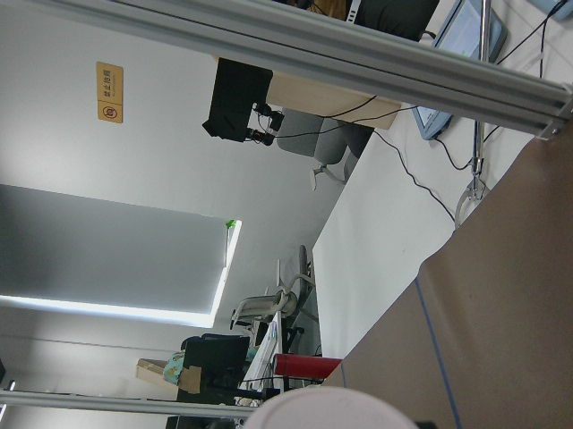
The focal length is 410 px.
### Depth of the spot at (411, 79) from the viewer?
Seen from the camera, the spot at (411, 79) lies at a depth of 0.473 m.

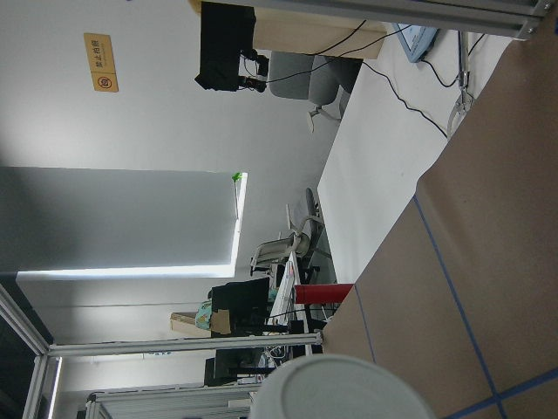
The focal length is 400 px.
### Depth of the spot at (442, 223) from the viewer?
Seen from the camera, the spot at (442, 223) lies at a depth of 0.749 m.

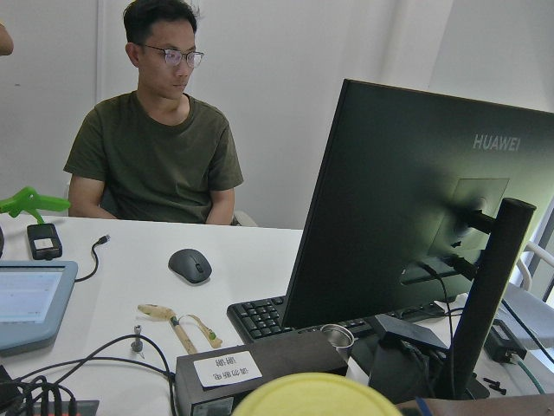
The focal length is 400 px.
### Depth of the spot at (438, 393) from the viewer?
Seen from the camera, the spot at (438, 393) lies at a depth of 0.592 m.

